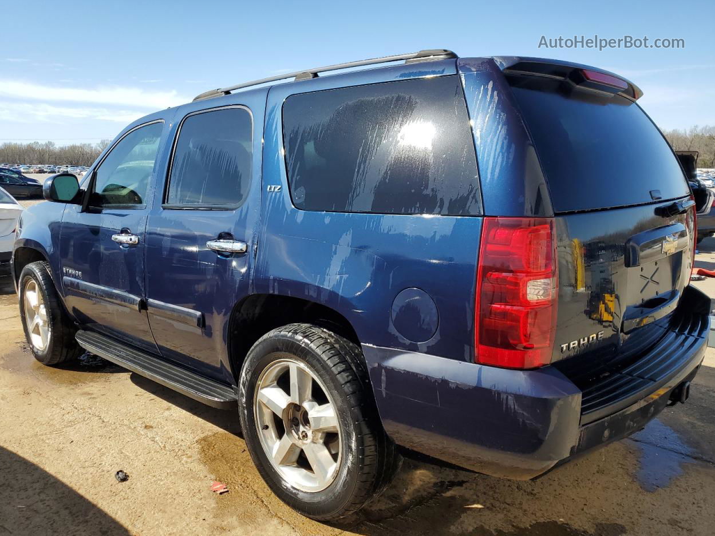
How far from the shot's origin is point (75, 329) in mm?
4341

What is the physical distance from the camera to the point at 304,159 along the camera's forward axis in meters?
2.58

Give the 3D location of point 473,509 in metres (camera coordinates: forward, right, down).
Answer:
(2.63, 0.54, 1.14)

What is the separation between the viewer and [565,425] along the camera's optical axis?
186 cm

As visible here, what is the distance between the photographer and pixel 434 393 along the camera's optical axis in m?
2.01

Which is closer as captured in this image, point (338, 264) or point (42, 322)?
point (338, 264)

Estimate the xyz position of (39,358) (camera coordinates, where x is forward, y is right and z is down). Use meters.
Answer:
(4.50, -2.55, 0.73)

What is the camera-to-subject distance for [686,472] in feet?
9.63

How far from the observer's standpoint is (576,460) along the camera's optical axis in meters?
2.03

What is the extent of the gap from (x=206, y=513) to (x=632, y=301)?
6.84ft

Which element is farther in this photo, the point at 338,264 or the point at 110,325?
the point at 110,325

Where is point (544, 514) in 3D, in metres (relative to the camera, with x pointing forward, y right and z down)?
(2.59, 0.87, 1.14)

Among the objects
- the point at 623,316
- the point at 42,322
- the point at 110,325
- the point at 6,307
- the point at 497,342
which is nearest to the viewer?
the point at 497,342

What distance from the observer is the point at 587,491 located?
2.79m

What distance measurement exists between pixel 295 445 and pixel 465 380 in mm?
1031

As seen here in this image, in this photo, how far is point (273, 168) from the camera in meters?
2.66

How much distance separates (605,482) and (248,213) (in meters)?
2.27

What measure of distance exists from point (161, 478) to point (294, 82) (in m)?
2.11

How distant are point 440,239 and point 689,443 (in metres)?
2.34

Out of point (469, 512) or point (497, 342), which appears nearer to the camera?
point (497, 342)

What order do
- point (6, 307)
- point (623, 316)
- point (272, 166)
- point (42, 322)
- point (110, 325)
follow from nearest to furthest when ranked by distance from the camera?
point (623, 316)
point (272, 166)
point (110, 325)
point (42, 322)
point (6, 307)

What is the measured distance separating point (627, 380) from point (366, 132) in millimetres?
1453

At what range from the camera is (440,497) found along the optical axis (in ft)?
8.91
